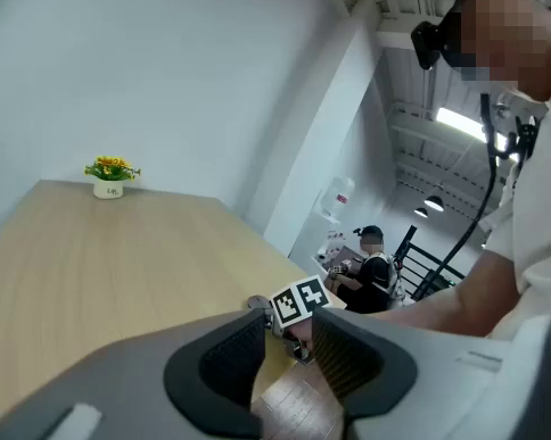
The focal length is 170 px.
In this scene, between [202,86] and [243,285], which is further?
[202,86]

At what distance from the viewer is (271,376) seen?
25.5cm

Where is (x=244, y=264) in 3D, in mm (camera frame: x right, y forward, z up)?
(-110, 580, -153)

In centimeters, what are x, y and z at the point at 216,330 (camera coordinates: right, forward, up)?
(-3.1, 7.8, -5.7)

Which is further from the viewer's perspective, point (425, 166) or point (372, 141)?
point (425, 166)

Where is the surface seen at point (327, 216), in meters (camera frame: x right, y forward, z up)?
(0.525, 1.694, 0.038)

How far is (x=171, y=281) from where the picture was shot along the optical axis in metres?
0.383

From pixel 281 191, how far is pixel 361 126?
181.6cm

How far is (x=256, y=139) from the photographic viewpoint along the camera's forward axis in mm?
1137

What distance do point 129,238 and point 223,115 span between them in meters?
0.810

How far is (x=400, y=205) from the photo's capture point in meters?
4.045

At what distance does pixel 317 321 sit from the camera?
99 mm

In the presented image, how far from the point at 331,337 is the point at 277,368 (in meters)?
0.298

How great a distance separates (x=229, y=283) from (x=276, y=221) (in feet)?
2.885

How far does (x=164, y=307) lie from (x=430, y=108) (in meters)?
3.424

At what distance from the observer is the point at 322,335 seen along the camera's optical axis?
0.093m

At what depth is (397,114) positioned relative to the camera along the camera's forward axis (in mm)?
2304

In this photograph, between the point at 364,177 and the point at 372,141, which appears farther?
the point at 364,177

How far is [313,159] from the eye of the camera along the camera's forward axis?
49.80 inches

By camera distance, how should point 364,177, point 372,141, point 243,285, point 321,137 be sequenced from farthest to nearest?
point 364,177 → point 372,141 → point 321,137 → point 243,285

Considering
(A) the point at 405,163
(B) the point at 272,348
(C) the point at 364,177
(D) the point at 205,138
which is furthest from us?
(A) the point at 405,163

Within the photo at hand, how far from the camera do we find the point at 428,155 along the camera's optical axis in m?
2.819

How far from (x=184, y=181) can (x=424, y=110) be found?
3.253 metres
